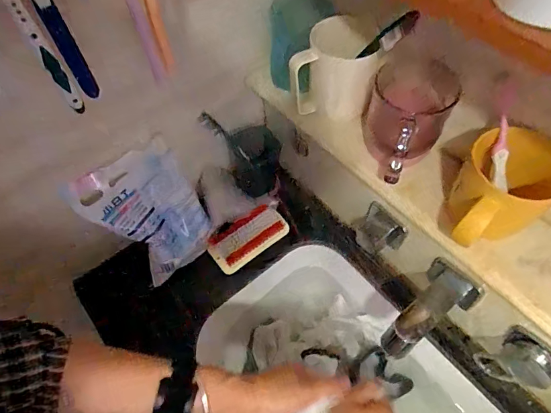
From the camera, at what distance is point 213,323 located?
1.964 ft

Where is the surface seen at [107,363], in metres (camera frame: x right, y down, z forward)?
(-0.153, 0.143, 0.343)

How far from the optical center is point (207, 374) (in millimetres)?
365

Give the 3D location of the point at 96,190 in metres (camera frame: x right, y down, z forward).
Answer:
(-0.234, -0.022, 0.494)

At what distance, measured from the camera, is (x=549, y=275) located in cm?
37.5

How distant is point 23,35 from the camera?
0.270m

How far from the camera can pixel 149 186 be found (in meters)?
0.540

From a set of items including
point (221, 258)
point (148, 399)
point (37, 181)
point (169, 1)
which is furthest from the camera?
point (221, 258)

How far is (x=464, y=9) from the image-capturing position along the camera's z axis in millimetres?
327

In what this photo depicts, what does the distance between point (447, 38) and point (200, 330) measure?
19.86 inches

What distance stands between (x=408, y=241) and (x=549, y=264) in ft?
0.627

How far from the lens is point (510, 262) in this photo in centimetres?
38.1

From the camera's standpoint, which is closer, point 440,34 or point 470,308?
point 440,34

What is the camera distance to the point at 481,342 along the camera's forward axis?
20.34 inches

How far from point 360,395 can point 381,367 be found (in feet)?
0.746

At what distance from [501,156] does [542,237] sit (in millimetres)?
101

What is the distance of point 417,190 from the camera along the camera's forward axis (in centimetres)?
42.9

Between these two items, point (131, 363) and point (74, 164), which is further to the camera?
point (74, 164)

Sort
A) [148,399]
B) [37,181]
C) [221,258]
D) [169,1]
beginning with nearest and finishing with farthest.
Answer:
1. [148,399]
2. [169,1]
3. [37,181]
4. [221,258]

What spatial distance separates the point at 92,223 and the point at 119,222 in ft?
0.110

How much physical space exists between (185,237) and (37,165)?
22.0cm

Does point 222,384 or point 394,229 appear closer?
point 222,384

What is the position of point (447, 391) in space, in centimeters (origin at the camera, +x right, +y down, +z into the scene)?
(26.0, 28.0, 57.0)
